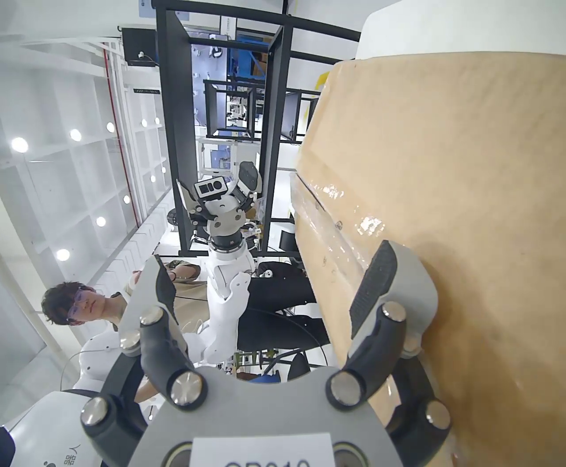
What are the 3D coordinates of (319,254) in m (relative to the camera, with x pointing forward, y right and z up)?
(0.235, 0.041, -0.026)

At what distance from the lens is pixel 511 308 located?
0.239 feet

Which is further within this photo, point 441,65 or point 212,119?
point 212,119

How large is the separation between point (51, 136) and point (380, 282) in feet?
17.486

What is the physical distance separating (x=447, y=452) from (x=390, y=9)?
58.4 cm

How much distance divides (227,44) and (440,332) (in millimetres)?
1106

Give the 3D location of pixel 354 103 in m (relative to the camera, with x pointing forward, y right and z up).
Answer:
(0.172, 0.060, 0.106)

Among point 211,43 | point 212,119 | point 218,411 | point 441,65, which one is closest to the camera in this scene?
point 218,411

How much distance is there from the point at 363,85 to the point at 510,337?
0.180 meters

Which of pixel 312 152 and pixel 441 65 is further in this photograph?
pixel 312 152

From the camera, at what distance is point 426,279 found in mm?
77

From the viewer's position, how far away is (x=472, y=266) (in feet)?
0.287

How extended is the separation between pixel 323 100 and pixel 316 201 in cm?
11.7

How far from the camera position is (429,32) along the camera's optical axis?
0.279 meters

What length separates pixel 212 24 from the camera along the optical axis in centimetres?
299.5

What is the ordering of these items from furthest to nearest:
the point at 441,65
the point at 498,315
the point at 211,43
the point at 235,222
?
the point at 211,43 → the point at 235,222 → the point at 441,65 → the point at 498,315

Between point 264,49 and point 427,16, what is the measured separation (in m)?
0.779

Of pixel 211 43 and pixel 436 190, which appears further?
pixel 211 43

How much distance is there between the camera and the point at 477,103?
8.4 cm

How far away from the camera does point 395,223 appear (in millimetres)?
121

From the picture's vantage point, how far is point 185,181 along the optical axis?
0.789m

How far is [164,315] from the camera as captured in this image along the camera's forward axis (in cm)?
7.7

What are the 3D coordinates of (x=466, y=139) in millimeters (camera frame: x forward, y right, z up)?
(90, 81, 41)
